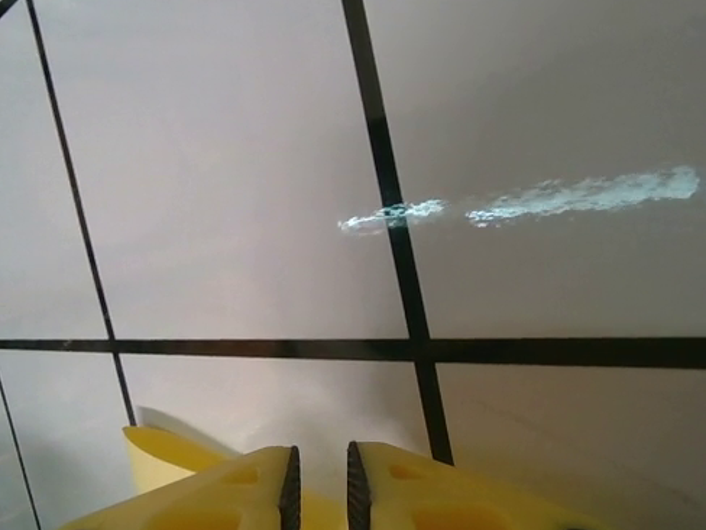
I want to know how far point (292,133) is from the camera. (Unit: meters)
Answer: 0.100m
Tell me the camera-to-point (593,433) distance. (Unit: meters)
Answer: 0.080m
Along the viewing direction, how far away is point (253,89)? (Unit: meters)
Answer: 0.104m
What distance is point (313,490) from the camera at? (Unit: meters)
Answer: 0.115m
